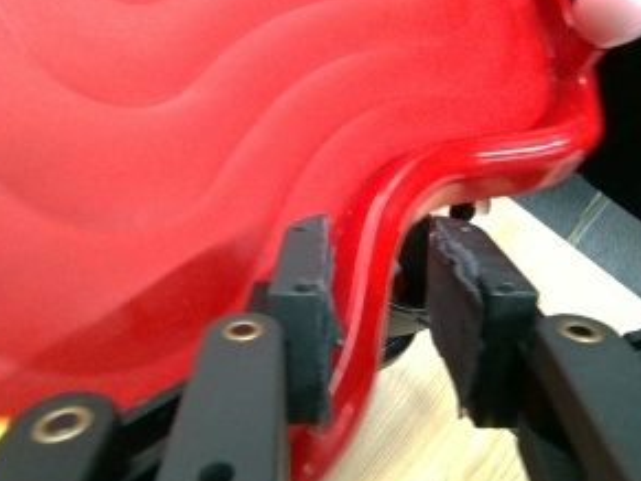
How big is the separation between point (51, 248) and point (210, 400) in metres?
0.080

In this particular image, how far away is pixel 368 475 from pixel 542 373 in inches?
14.52

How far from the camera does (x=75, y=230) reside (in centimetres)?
12.1

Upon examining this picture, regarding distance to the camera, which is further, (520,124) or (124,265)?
(520,124)

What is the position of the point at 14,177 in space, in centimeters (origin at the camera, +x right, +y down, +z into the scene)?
(-7.2, -1.5, 11.4)

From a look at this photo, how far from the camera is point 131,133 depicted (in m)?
0.128

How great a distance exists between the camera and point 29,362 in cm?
11.5

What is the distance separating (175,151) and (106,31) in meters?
0.034

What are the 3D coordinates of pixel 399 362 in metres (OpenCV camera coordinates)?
(0.077, 0.118, 0.456)

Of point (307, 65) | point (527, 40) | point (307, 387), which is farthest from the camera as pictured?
point (527, 40)

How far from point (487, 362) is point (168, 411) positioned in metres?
0.052

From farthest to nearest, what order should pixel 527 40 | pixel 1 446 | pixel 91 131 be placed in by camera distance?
pixel 527 40
pixel 91 131
pixel 1 446

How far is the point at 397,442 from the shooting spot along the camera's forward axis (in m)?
0.412

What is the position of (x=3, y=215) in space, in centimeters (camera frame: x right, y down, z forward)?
(-7.4, -0.6, 11.3)

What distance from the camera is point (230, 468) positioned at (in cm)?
5.1

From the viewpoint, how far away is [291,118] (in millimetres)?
156

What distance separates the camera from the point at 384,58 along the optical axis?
177 millimetres

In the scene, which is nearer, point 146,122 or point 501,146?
point 146,122

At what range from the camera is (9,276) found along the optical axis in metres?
0.114

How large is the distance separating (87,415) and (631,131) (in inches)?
58.58

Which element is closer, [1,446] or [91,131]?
[1,446]

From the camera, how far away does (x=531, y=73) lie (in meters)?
0.216

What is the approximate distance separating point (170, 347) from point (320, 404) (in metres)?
0.055
